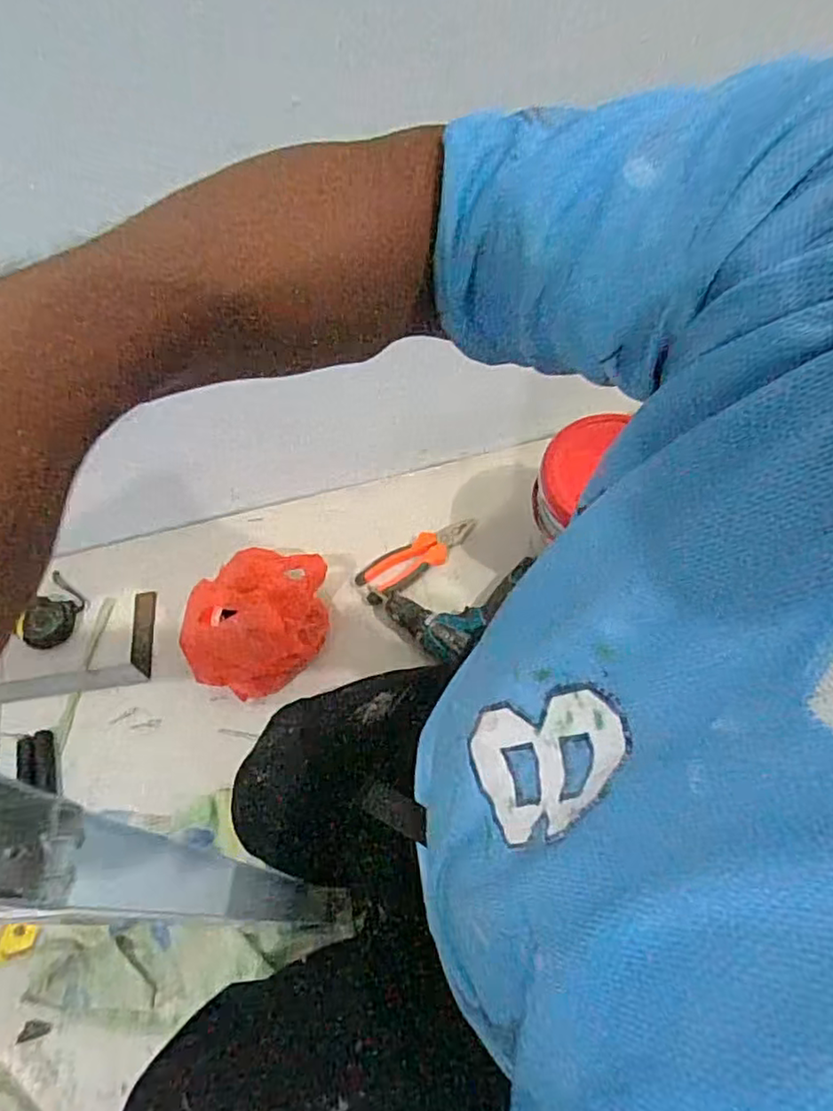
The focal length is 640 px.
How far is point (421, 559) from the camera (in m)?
0.93
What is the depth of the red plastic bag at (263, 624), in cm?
83.3
